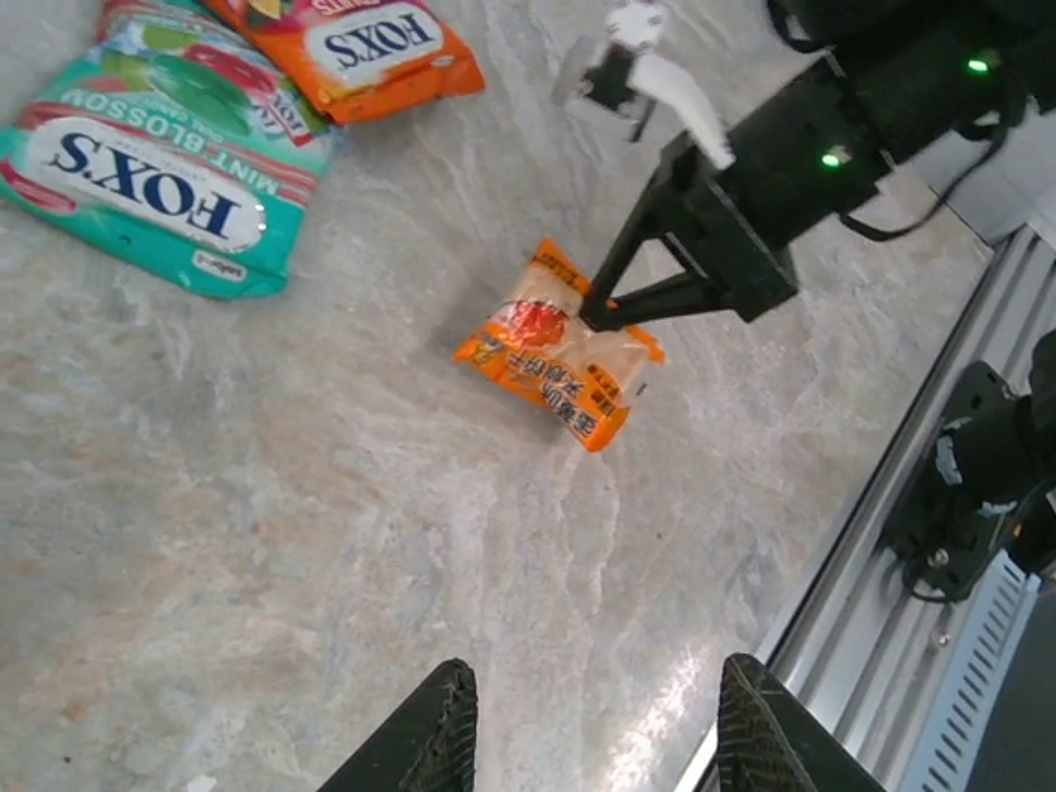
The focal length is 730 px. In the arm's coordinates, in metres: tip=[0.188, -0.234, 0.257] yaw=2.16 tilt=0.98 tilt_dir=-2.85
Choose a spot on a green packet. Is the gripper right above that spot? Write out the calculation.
Green packet: pixel (170, 148)
Where the gripper would land: (360, 758)
Error right in the image ≈ -0.125 m
Error up in the image ≈ 0.259 m
Image right, in the arm's axes = (cos(yaw), sin(yaw)) = (cos(2.16), sin(2.16)) = (-0.556, 0.831)
Image up, in the arm's axes = (-sin(yaw), cos(yaw)) = (-0.831, -0.556)
Move = error right × image right + error up × image up = -0.125 × (-0.556, 0.831) + 0.259 × (-0.831, -0.556) = (-0.146, -0.248) m
Goal = tip + move = (0.188, -0.234) + (-0.146, -0.248) = (0.042, -0.482) m
Length of the move = √((-0.146)² + (-0.248)²) = 0.288 m
Lined up (within 0.02 m)? 0.288 ≥ 0.02, so no
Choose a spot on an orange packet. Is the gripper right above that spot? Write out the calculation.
Orange packet: pixel (530, 349)
Where the gripper would land: (360, 758)
Error right in the image ≈ 0.053 m
Error up in the image ≈ 0.187 m
Image right, in the arm's axes = (cos(yaw), sin(yaw)) = (cos(2.16), sin(2.16)) = (-0.556, 0.831)
Image up, in the arm's axes = (-sin(yaw), cos(yaw)) = (-0.831, -0.556)
Move = error right × image right + error up × image up = 0.053 × (-0.556, 0.831) + 0.187 × (-0.831, -0.556) = (-0.185, -0.060) m
Goal = tip + move = (0.188, -0.234) + (-0.185, -0.060) = (0.003, -0.294) m
Length of the move = √((-0.185)² + (-0.060)²) = 0.194 m
Lined up (within 0.02 m)? 0.194 ≥ 0.02, so no
